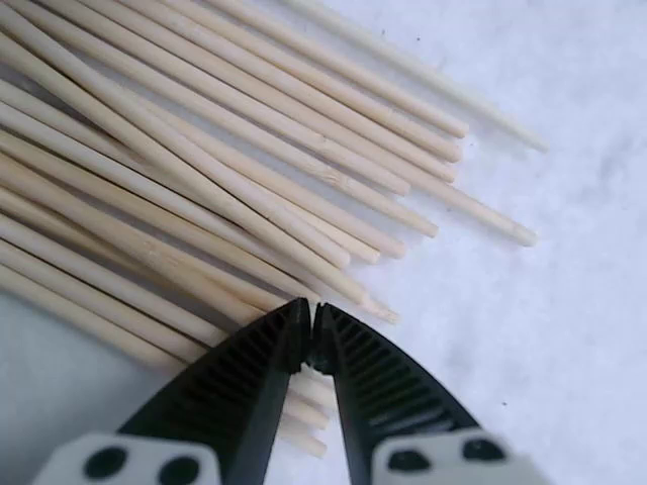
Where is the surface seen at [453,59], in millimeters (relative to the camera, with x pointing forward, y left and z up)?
(158, -46, 60)

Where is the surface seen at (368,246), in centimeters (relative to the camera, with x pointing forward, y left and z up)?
(14.6, -1.6, -0.3)

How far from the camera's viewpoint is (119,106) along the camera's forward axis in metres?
0.138

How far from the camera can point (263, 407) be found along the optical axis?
0.297ft

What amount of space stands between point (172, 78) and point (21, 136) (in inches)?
1.85

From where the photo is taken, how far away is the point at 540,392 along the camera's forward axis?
5.99 inches

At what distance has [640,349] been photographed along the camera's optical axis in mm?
160

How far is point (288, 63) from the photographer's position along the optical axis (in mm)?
148

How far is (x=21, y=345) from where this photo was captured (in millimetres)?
128

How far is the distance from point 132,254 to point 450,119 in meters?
0.109

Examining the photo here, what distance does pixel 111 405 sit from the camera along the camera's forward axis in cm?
13.1

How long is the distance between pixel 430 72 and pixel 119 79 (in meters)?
0.099

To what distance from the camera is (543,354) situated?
0.504ft

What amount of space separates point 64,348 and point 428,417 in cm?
10.3

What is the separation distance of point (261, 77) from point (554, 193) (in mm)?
107

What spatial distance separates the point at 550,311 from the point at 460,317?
32mm

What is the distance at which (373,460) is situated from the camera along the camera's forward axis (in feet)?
0.235

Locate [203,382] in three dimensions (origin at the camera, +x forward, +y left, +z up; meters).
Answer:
(0.094, 0.023, -0.030)
